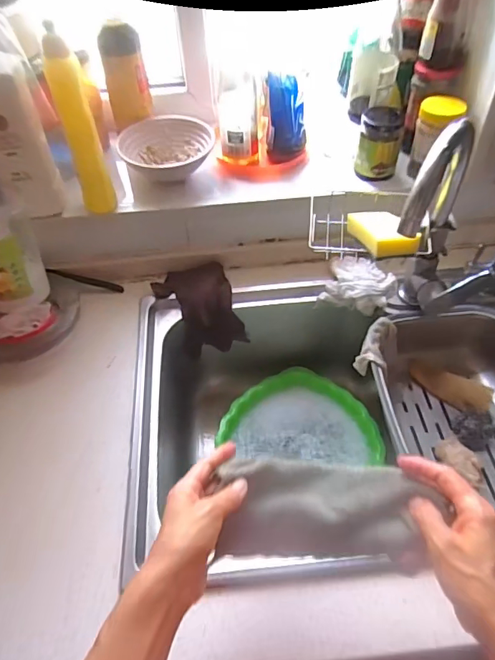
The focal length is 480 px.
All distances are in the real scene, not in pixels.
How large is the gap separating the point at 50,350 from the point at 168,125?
0.429 meters

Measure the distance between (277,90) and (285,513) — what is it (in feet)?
2.066

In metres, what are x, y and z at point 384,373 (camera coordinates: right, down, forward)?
(0.202, 0.065, 0.708)

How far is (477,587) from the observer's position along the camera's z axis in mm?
336

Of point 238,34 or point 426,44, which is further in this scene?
point 238,34

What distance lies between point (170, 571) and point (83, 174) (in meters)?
0.585

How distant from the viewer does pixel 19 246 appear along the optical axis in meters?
0.727

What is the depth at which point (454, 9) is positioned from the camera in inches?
27.46

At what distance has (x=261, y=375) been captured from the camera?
0.961 metres

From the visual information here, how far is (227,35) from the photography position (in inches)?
33.13

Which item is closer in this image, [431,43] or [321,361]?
[431,43]

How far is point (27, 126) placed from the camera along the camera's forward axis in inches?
26.29

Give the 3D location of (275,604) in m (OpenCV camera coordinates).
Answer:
(0.030, 0.295, 0.514)

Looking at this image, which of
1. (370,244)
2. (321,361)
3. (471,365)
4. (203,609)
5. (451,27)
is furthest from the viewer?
(321,361)

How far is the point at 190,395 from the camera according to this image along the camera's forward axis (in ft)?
2.812

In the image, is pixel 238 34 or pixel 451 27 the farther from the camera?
pixel 238 34

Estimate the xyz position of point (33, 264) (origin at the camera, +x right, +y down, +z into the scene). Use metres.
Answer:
(-0.330, -0.101, 0.745)

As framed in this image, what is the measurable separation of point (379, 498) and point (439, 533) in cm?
7.0

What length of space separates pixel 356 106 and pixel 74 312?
0.573 meters

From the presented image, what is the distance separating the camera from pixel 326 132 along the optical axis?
837 millimetres

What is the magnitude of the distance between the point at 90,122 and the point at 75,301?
0.898 ft

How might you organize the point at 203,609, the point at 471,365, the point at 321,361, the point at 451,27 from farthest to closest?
the point at 321,361
the point at 471,365
the point at 451,27
the point at 203,609

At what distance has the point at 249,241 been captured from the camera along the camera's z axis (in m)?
0.832
